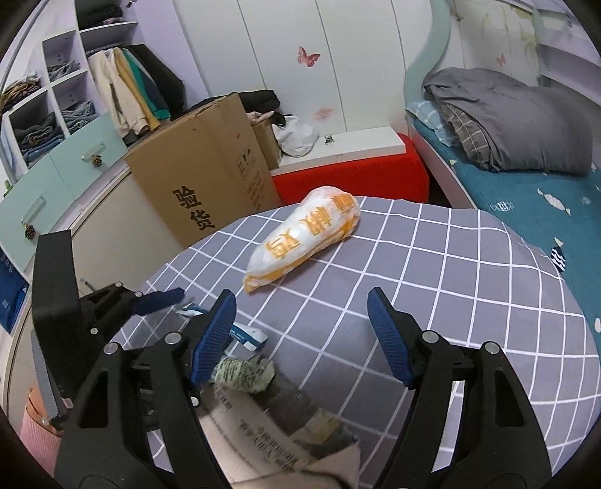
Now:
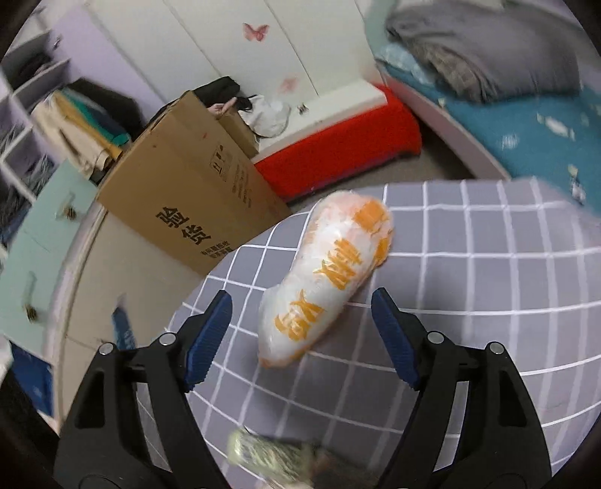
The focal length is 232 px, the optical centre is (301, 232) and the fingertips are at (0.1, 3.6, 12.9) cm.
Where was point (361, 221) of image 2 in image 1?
[336, 202]
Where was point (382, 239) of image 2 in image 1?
[349, 219]
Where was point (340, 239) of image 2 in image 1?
[320, 206]
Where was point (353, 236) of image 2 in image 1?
[329, 208]
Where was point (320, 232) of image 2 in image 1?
[309, 201]
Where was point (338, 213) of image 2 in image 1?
[323, 194]
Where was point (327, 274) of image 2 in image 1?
[307, 223]
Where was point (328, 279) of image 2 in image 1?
[307, 226]
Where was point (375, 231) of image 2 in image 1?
[344, 211]
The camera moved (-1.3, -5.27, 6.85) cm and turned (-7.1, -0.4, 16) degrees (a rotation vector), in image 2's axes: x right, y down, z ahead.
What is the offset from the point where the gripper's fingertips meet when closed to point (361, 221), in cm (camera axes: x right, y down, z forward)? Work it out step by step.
Same point in image 1: (336, 202)
Lens distortion: small
Corrected for the turn = (336, 202) rotated by (7.1, 0.4, -16) degrees = (325, 163)
Disparity in y = 163 - 221 = -58 px
Pixels from centre = 163 - 232 = -69 px
Depth = (focal length · move down - pixels from centre · move ahead) / disparity = (232 · (-5.27) - (-69) · 6.85) / (-58) = (-1222.64 - (-472.65)) / (-58) = -749.99 / (-58) = 12.9 cm
Right of the camera ≈ 3.5 cm
Down from the camera ≈ -0.6 cm
Offset = (right, down, depth) - fingertips = (3.5, -0.6, 12.9) - (0.1, 3.6, 12.9) = (3.4, -4.2, 0.0) cm
Between the fingers? no
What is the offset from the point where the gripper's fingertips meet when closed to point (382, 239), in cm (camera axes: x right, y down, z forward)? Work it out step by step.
Same point in image 1: (349, 219)
Lens distortion: small
Corrected for the turn = (349, 219) rotated by (7.1, 0.4, -16) degrees = (342, 177)
Disparity in y = 177 - 239 = -62 px
Pixels from centre = 177 - 232 = -55 px
Depth = (focal length · move down - pixels from centre · move ahead) / disparity = (232 · (-5.27) - (-55) · 6.85) / (-62) = (-1222.64 - (-376.75)) / (-62) = -845.89 / (-62) = 13.6 cm
Right of the camera ≈ 5.0 cm
Down from the camera ≈ 0.4 cm
Offset = (right, down, depth) - fingertips = (5.0, 0.4, 13.6) - (0.1, 3.6, 12.9) = (4.9, -3.2, 0.7) cm
Between the fingers? no
